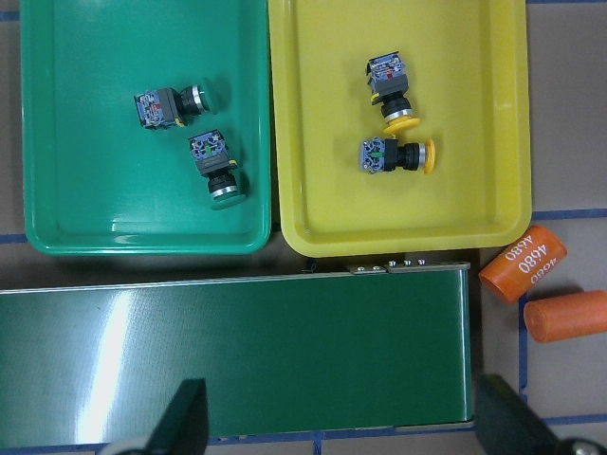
Distance of the orange cylinder near (534,255) from the gripper fingertips? Answer: around 390 mm
